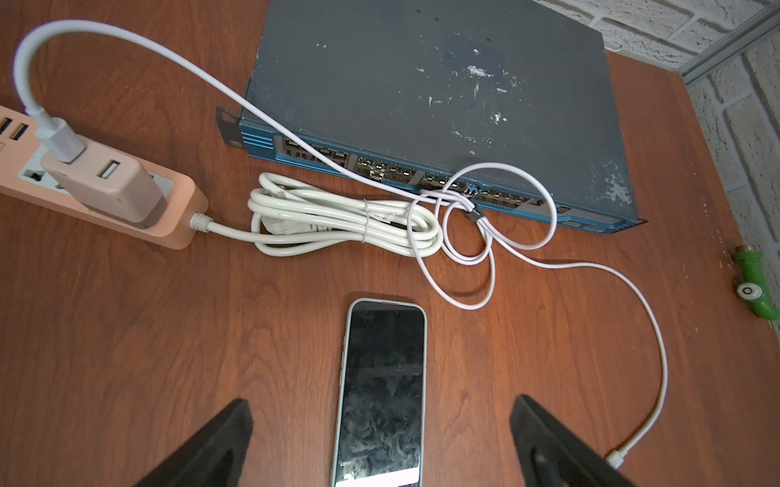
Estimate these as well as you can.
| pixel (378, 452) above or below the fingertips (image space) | Below. |
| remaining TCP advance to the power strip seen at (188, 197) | 136mm. |
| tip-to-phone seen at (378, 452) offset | Left 4mm, down 141mm and forward 63mm. |
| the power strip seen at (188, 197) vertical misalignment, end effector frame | Up 30mm. |
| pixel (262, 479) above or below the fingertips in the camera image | Below. |
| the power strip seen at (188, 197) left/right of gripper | Left. |
